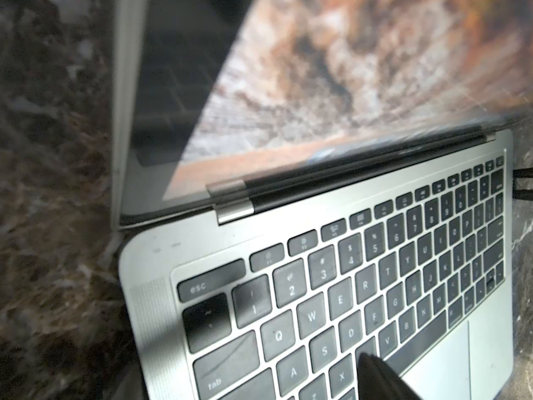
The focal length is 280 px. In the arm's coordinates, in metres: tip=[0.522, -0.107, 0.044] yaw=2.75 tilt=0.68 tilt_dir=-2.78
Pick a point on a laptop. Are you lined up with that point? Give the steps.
Laptop: at (312, 216)
Spot straight below the gripper: (232, 350)
Gap right in the picture ≈ 0.041 m
Gap up in the picture ≈ 0.046 m
Picture right, in the arm's axes = (cos(yaw), sin(yaw)) = (cos(2.75), sin(2.75)) = (-0.924, 0.382)
Picture up, in the arm's axes = (-sin(yaw), cos(yaw)) = (-0.382, -0.924)
Move = gap right × picture right + gap up × picture up = 0.041 × (-0.924, 0.382) + 0.046 × (-0.382, -0.924) = (-0.055, -0.027) m
Goal = tip + move = (0.522, -0.107) + (-0.055, -0.027) = (0.467, -0.134) m
Distance to move = √((-0.055)² + (-0.027)²) = 0.061 m
Lined up (within 0.02 m)? 0.061 ≥ 0.02, so no
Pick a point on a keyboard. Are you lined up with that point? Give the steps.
Keyboard: at (371, 285)
Spot straight below the gripper: (232, 350)
Gap right in the picture ≈ 0.084 m
Gap up in the picture ≈ 0.011 m
Picture right, in the arm's axes = (cos(yaw), sin(yaw)) = (cos(2.75), sin(2.75)) = (-0.924, 0.382)
Picture up, in the arm's axes = (-sin(yaw), cos(yaw)) = (-0.382, -0.924)
Move = gap right × picture right + gap up × picture up = 0.084 × (-0.924, 0.382) + 0.011 × (-0.382, -0.924) = (-0.082, 0.022) m
Goal = tip + move = (0.522, -0.107) + (-0.082, 0.022) = (0.440, -0.085) m
Distance to move = √((-0.082)² + 0.022²) = 0.085 m
Lined up (within 0.02 m)? 0.085 ≥ 0.02, so no
